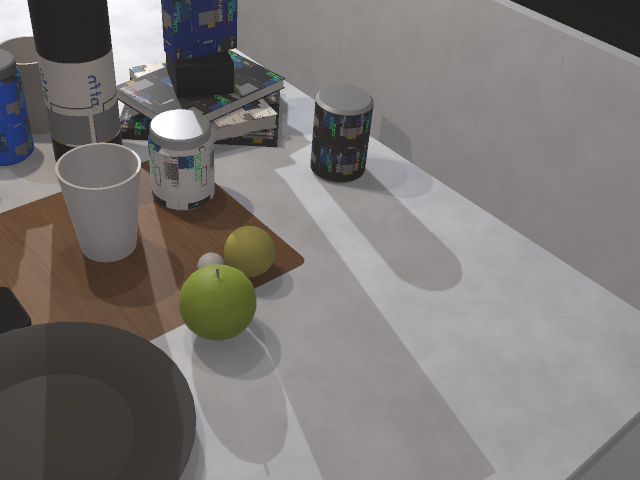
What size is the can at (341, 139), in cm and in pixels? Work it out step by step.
Physical size ≈ 12.6 cm
Edges: (338, 182), (345, 85)
Apparent size = sqrt((345 - 338)^2 + (182 - 85)^2) = 97 px
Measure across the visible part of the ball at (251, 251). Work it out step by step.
Physical size ≈ 5.5 cm
Edges: (228, 237), (271, 263)
Apparent size = sqrt((271 - 228)^2 + (263 - 237)^2) = 50 px
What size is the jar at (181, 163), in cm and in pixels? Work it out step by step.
Physical size ≈ 11.9 cm
Edges: (180, 110), (182, 209)
Apparent size = sqrt((182 - 180)^2 + (209 - 110)^2) = 99 px
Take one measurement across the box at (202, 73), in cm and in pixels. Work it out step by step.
Physical size ≈ 8.7 cm
Edges: (169, 76), (233, 72)
Apparent size = sqrt((233 - 169)^2 + (76 - 72)^2) = 64 px
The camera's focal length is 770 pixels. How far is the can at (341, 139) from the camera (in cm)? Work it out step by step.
Depth = focal length * physical size / apparent size = 770 * 12.6 / 97 = 100.0 cm
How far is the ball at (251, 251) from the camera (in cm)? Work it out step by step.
Depth = focal length * physical size / apparent size = 770 * 5.5 / 50 = 84.7 cm
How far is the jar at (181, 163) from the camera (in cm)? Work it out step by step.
Depth = focal length * physical size / apparent size = 770 * 11.9 / 99 = 92.6 cm
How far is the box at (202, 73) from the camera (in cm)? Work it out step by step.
Depth = focal length * physical size / apparent size = 770 * 8.7 / 64 = 104.7 cm
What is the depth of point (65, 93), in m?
0.918
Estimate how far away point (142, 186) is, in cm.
97.9
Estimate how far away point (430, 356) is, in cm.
79.2
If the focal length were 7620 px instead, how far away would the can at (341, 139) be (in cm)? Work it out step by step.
Depth = focal length * physical size / apparent size = 7620 * 12.6 / 97 = 989.8 cm
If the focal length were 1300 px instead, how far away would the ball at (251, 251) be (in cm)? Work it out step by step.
Depth = focal length * physical size / apparent size = 1300 * 5.5 / 50 = 143.0 cm
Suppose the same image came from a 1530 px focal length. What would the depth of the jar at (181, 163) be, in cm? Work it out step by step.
Depth = focal length * physical size / apparent size = 1530 * 11.9 / 99 = 183.9 cm
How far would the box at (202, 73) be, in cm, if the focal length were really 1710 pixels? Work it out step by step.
Depth = focal length * physical size / apparent size = 1710 * 8.7 / 64 = 232.5 cm
